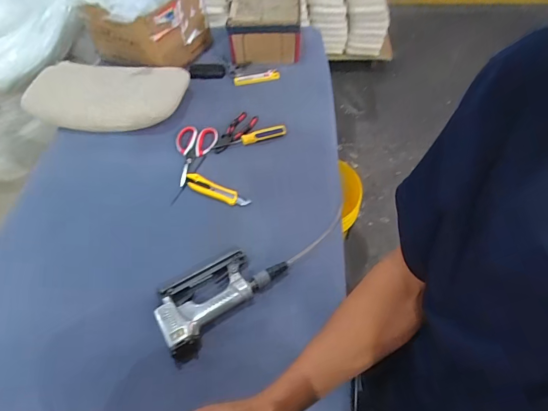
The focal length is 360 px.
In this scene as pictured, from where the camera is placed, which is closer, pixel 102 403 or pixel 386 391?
pixel 386 391

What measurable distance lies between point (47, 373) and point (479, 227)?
2.754ft

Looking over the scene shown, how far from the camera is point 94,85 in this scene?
3.124ft

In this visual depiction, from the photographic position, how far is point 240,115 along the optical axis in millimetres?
961

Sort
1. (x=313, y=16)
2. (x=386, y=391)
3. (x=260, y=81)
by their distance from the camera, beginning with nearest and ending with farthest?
(x=386, y=391), (x=260, y=81), (x=313, y=16)

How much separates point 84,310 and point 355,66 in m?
1.921

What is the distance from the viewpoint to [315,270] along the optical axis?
707 millimetres

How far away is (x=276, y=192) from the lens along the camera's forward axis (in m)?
0.909

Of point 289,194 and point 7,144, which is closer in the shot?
point 289,194

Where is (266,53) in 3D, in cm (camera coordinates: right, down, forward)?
(-2.3, -45.2, 108.6)

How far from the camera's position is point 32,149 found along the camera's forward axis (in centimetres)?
173.2

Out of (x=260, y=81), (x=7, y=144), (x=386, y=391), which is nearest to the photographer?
(x=386, y=391)

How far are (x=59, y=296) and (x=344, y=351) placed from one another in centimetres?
61.9

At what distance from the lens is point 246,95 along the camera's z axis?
102.7 centimetres

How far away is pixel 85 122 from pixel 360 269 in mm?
1086

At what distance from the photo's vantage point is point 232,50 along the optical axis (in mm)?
1063

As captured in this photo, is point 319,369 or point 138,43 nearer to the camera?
point 319,369

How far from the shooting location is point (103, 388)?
2.523 feet

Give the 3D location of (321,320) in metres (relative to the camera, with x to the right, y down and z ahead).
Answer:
(0.085, 0.207, 0.654)

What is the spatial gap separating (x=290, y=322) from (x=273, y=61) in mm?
813

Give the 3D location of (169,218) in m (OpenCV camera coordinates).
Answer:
(-0.237, 0.029, 0.821)

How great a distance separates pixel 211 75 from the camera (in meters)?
1.097

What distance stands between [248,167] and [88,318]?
48.4cm
